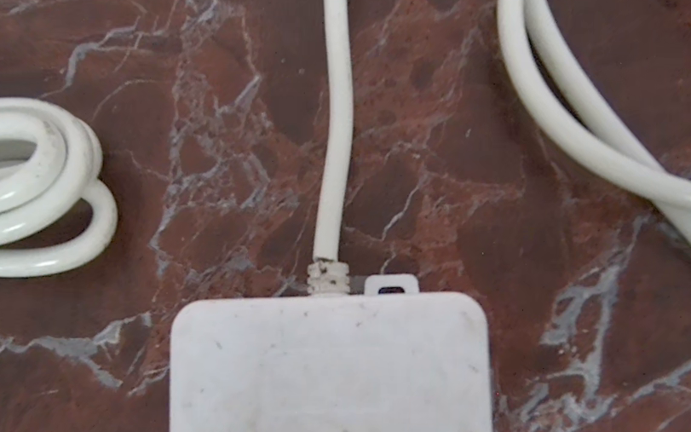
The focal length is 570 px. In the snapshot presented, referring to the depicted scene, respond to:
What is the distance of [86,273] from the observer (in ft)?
0.58

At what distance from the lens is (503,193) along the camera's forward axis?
0.18 metres

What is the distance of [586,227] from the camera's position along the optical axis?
172mm

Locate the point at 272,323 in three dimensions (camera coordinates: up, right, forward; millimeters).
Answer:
(-25, -18, 139)

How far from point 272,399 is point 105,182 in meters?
0.09

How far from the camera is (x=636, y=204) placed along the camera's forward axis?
17.3 centimetres

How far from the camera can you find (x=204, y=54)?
0.19 meters

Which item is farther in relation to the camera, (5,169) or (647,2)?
(647,2)

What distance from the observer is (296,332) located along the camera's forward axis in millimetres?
139

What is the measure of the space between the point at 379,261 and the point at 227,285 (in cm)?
4.6

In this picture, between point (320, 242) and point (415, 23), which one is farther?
point (415, 23)

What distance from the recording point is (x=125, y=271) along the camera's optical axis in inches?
6.93

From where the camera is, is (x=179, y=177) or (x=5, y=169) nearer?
(x=5, y=169)

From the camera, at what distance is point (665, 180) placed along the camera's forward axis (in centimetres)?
15.9

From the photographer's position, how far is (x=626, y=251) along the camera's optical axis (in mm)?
169

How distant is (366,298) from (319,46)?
0.09m

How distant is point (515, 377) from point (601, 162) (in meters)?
0.06

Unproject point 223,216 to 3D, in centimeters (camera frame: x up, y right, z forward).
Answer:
(-0.1, -3.8, 17.9)

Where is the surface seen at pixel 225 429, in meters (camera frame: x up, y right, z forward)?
(-0.049, -0.029, 0.133)

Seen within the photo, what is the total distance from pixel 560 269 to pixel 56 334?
152 millimetres

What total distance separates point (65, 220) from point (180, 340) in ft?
0.21
